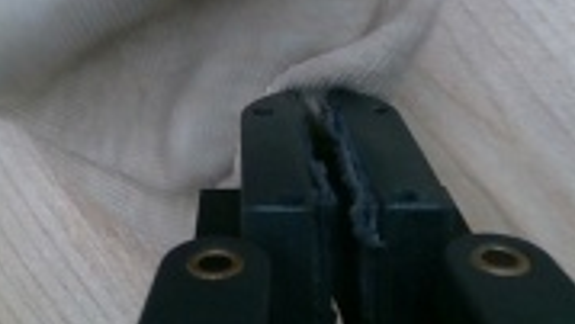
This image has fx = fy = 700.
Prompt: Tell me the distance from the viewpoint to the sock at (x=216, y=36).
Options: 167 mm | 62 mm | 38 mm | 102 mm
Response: 102 mm

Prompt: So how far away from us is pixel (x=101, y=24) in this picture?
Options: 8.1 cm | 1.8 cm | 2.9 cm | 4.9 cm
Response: 8.1 cm

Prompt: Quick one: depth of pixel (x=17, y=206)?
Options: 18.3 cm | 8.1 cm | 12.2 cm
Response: 12.2 cm

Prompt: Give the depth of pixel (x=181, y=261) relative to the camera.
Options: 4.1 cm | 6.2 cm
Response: 6.2 cm

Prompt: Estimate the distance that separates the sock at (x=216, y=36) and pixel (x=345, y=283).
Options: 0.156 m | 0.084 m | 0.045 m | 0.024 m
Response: 0.045 m

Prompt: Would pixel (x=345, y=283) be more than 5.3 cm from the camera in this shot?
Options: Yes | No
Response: Yes

